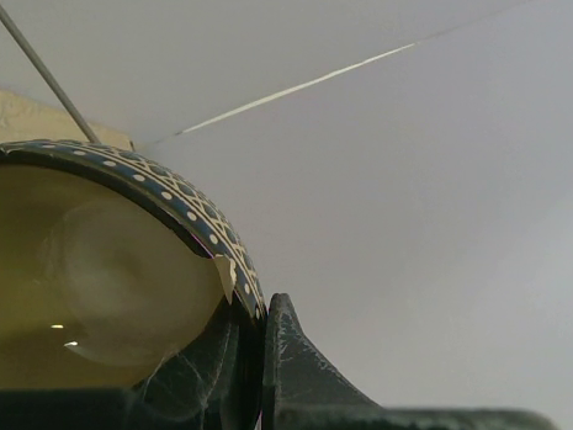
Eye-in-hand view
Q1. Please verify whether the lens is less than 40 mm from the spot at (232, 396). True or false?
A1. False.

Q2. Would you say the spot at (250, 277) sits under 300 mm away from the camera? True or false?
A2. True.

Q3. How distant is the spot at (232, 396) from the spot at (218, 77)? Use millimetres.
A3. 494 mm.

Q4. Assess if the spot at (53, 10) is at a larger distance from the camera than the spot at (396, 320). True or false?
A4. False.

Q5. camera to the spot at (218, 77) distance pls
Use millimetres.
A5. 535 mm.

Q6. how far the spot at (396, 320) from the spot at (447, 8)
Use millimetres.
A6. 351 mm.

Q7. Give an estimate of the distance between the spot at (53, 10) and the spot at (250, 277). Use millimetres.
A7. 338 mm.

Q8. If I'm looking through this camera, how far away is the spot at (447, 8)? Use millimetres.
A8. 520 mm.

